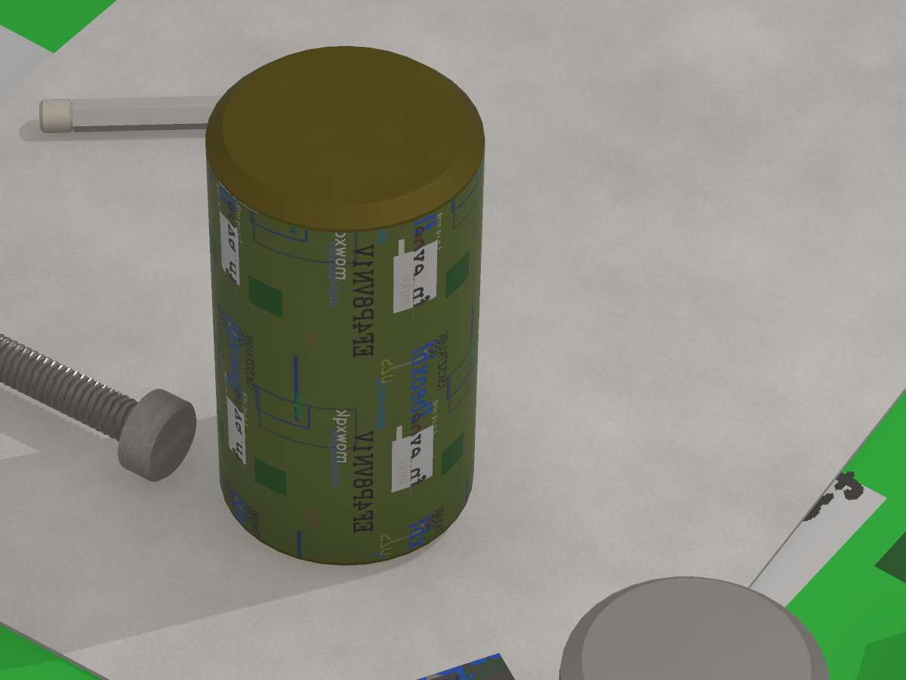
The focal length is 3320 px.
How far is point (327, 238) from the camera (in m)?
0.76
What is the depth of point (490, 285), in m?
0.92
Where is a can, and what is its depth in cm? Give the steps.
Position in the image: (346, 301)
Opposite edges: (345, 46), (345, 565)
Size in the image = 565 - 46 = 519 px
Real size ≈ 13.3 cm
Distance from the camera = focal length × real size / size in the image = 3320 × 13.3 / 519 = 85.1 cm
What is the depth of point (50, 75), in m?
0.98
